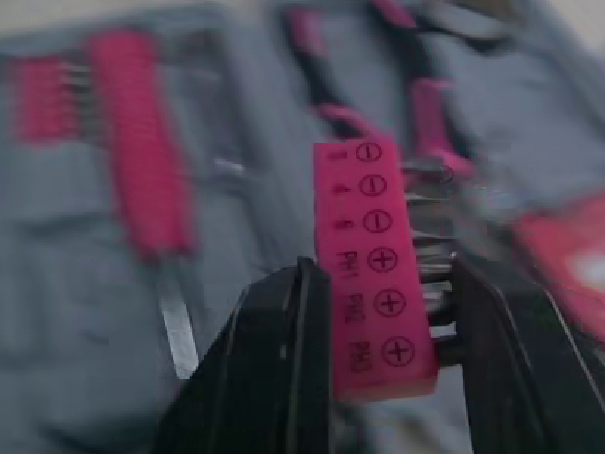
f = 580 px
Query: Depth reading at point 261,142? Reply in plain English.
Result: Seen from the camera, point 261,142 lies at a depth of 0.201 metres.
Query: Depth reading at point 486,395? Reply in plain English.
Result: Seen from the camera, point 486,395 lies at a depth of 0.075 metres.
Query: Depth reading at point 490,273? Reply in plain English.
Result: Seen from the camera, point 490,273 lies at a depth of 0.082 metres.
Query: Depth reading at point 319,118? Reply in plain English.
Result: Seen from the camera, point 319,118 lies at a depth of 0.213 metres.
Query: Depth reading at point 139,326? Reply in plain English.
Result: Seen from the camera, point 139,326 lies at a depth of 0.172 metres.
Query: Depth reading at point 213,59? Reply in plain English.
Result: Seen from the camera, point 213,59 lies at a depth of 0.223 metres.
Query: How long would a straight line from point 177,313 to point 213,59 be? Reply in plain English.
Result: Taking depth into account, point 177,313 and point 213,59 are 0.102 metres apart.
